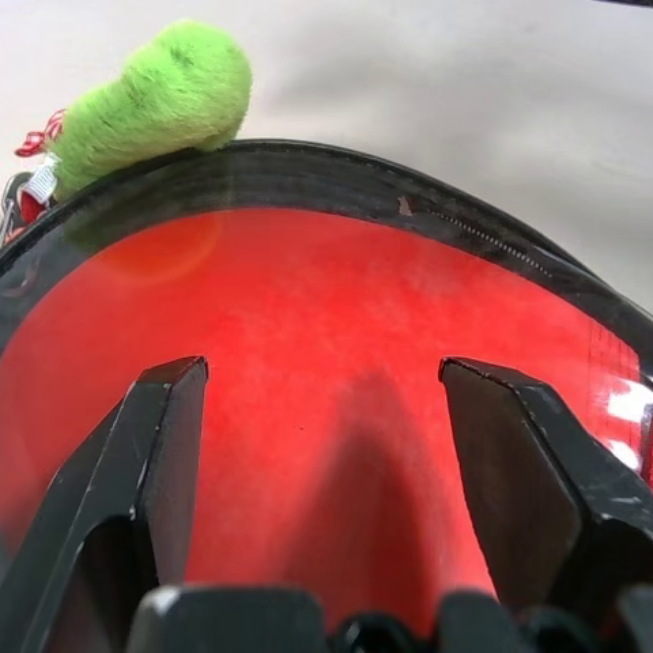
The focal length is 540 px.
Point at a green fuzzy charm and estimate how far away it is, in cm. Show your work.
Pixel: (180, 94)
Endpoints: (61, 130), (249, 68)
Span in the image = sqrt((249 - 61)^2 + (130 - 68)^2) = 198 px
Actual span ≈ 5.7 cm
Distance from the camera = focal length * actual span / span in the image = 540 * 5.7 / 198 = 15.5 cm
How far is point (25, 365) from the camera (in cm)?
11.5
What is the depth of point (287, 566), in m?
0.099
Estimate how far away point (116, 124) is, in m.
0.147
